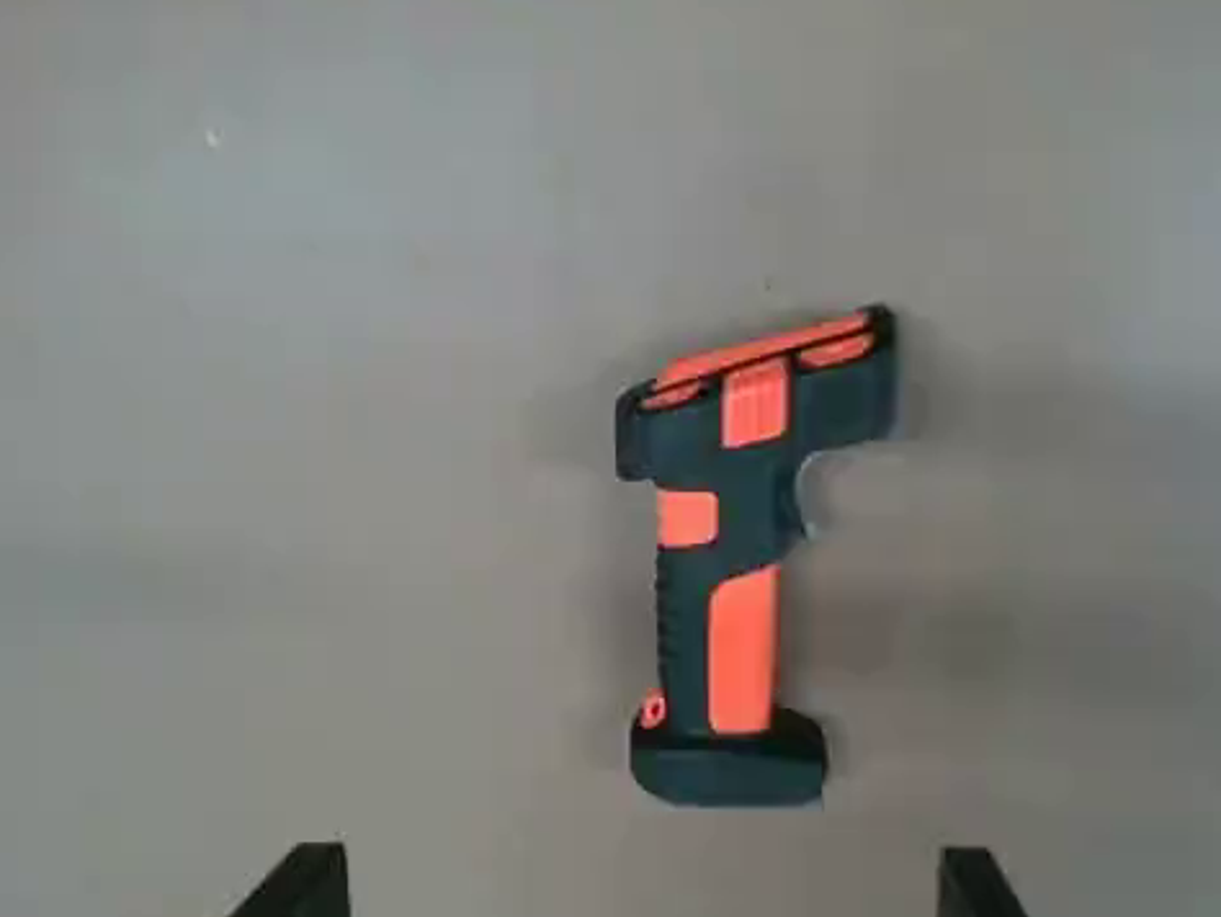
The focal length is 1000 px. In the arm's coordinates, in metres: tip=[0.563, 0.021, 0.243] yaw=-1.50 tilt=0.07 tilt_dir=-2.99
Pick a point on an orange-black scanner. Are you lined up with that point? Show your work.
Orange-black scanner: at (738, 549)
Spot straight below the gripper: (685, 567)
Gap right in the image ~ 0.019 m
Gap up in the image ~ 0.007 m
Image right, in the arm's axes = (cos(yaw), sin(yaw)) = (cos(-1.50), sin(-1.50)) = (0.071, -0.997)
Image up, in the arm's axes = (-sin(yaw), cos(yaw)) = (0.997, 0.071)
Move = gap right * image right + gap up * image up = 0.019 * (0.071, -0.997) + 0.007 * (0.997, 0.071) = (0.008, -0.018) m
Goal = tip + move = (0.563, 0.021) + (0.008, -0.018) = (0.571, 0.003) m
Length of the move = sqrt(0.008**2 + (-0.018)**2) = 0.01970 m
Lined up (within 0.02 m)? 0.01970 < 0.02, so yes
